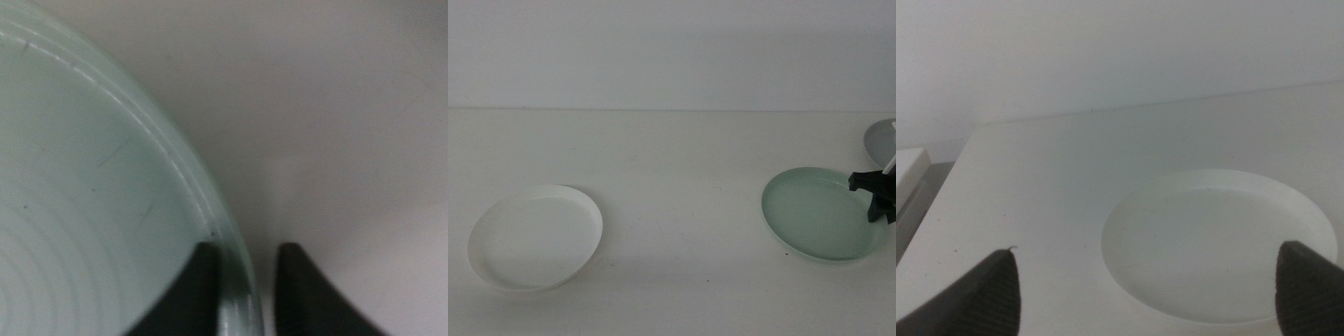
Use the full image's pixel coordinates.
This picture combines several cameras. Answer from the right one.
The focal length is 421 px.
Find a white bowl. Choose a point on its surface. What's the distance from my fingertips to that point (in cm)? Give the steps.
Where the fingertips would meet: pixel (1151, 271), depth ≈ 11.9 cm
White bowl: pixel (1218, 244), depth ≈ 34.8 cm
Forward = object depth - fingertip depth = 34.8 - 11.9 = 22.9 cm
Right of the fingertips ≈ 6.2 cm
Down from the fingertips ≈ 3.2 cm
Straight-line distance = √(forward² + right² + down²) = √(22.9² + 6.2² + 3.2²) = 23.9 cm
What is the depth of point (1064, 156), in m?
0.508
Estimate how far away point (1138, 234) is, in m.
0.368
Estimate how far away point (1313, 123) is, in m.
0.512
